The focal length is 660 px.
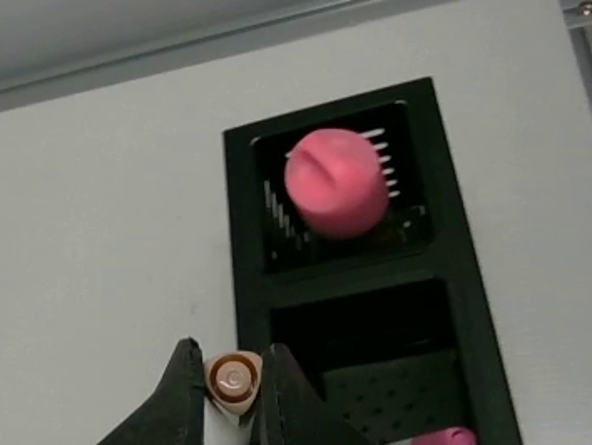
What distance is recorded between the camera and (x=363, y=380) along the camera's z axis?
36.6 centimetres

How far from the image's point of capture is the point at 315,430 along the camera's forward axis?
0.09 metres

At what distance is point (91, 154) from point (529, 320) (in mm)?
351

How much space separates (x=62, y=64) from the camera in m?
0.61

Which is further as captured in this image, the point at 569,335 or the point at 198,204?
the point at 198,204

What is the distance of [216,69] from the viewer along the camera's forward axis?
0.53m

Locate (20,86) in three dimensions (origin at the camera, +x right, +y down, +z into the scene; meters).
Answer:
(-0.260, -0.129, 0.611)

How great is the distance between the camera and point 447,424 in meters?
0.34

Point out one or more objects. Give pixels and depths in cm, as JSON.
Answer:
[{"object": "black holder", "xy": [248, 230], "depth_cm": 30.8}, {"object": "white pen", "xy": [233, 380], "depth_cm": 13.7}]

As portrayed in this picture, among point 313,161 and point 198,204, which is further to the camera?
point 198,204

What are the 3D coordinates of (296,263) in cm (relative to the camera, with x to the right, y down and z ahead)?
(0.0, 2.0, 31.9)

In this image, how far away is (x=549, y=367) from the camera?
0.37 m

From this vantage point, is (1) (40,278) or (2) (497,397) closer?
(2) (497,397)

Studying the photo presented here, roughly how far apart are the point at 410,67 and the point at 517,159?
0.11 meters

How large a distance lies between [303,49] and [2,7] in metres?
0.27

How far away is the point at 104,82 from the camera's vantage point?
58.2cm

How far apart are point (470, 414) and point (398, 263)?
6.8 cm

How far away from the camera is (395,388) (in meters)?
0.36
